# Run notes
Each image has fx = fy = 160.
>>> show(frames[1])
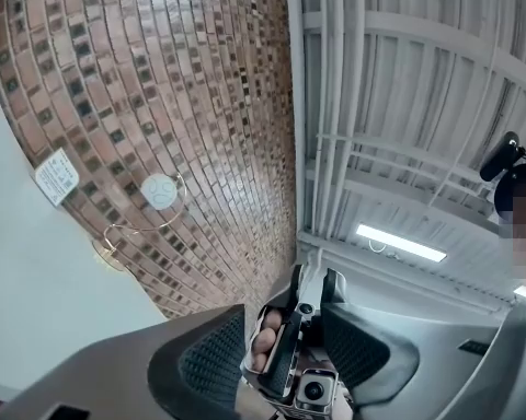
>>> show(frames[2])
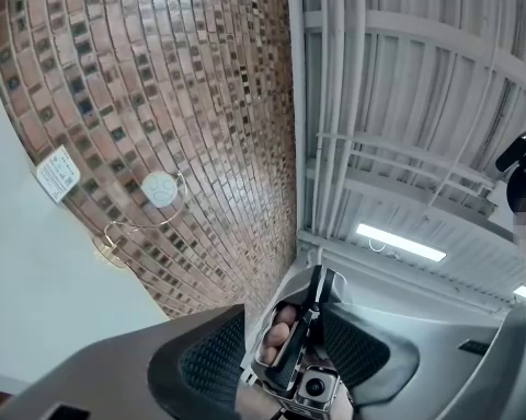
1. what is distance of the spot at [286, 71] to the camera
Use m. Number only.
1.10
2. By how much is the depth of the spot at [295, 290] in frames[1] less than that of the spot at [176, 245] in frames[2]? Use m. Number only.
0.73
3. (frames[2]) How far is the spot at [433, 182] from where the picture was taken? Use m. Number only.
1.39
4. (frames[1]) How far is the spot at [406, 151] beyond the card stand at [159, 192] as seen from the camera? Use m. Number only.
0.72
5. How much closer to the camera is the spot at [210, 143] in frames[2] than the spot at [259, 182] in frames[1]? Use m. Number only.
0.48
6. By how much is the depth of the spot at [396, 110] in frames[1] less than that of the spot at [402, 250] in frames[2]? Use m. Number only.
0.95
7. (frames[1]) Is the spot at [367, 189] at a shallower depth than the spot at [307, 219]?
yes
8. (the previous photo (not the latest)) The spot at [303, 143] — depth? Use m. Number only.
1.79
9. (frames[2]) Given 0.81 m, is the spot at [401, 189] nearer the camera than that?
no
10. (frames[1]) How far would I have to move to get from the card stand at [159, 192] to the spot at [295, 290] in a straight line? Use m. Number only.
0.58
